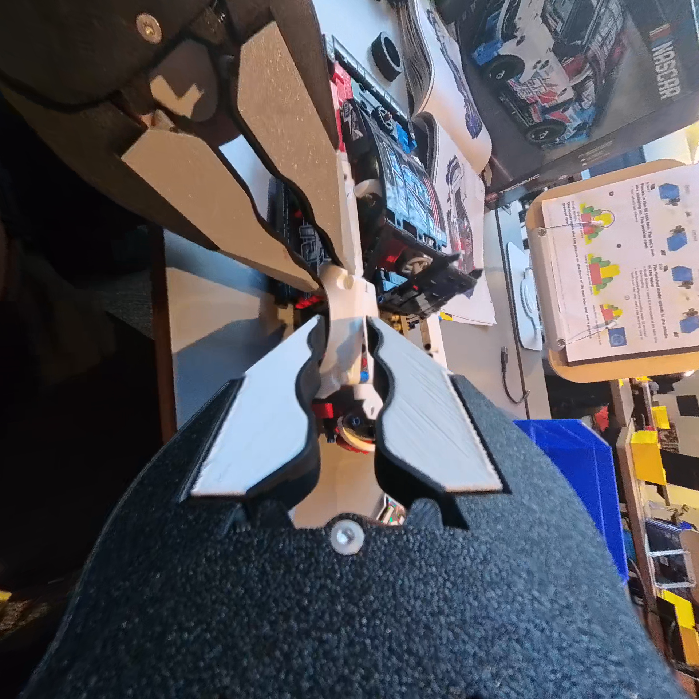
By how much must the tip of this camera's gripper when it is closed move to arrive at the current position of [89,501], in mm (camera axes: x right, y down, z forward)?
(-175, 116, 45)

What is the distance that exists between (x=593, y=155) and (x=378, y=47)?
34.3cm

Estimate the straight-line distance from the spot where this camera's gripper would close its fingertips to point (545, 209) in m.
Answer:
0.54

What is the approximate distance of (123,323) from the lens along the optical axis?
0.843 ft

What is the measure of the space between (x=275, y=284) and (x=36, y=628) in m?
0.65

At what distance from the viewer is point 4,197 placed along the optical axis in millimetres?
185

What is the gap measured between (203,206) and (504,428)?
0.419 feet

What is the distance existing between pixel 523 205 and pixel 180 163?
2.822 feet

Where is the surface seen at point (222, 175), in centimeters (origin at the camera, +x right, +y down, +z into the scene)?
(-4.7, -6.5, 10.9)

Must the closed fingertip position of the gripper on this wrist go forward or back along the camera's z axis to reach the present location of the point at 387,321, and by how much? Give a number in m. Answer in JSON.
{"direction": "forward", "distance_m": 0.064}

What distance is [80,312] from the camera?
0.22m

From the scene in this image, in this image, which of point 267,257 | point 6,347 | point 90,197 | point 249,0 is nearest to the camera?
point 249,0

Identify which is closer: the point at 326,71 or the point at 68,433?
the point at 326,71

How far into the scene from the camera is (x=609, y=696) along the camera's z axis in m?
0.04

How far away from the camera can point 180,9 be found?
8.0 cm

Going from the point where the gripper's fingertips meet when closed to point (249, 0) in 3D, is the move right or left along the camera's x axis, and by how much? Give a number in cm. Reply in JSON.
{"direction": "left", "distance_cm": 2.9}

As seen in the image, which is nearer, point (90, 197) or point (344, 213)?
point (344, 213)

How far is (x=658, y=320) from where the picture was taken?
1.556 feet

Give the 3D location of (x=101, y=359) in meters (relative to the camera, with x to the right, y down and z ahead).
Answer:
(-0.186, 0.008, 0.220)

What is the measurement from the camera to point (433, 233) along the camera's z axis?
0.688 feet

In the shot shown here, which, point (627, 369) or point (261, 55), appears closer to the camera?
point (261, 55)

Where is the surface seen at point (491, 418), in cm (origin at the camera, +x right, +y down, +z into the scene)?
(3.9, 1.9, 8.1)

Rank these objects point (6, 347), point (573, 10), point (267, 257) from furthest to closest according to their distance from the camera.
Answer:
1. point (573, 10)
2. point (6, 347)
3. point (267, 257)

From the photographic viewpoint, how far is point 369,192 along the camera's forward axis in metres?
0.19

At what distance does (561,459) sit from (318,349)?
2.204 ft

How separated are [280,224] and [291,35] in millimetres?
107

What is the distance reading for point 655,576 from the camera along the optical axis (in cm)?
142.6
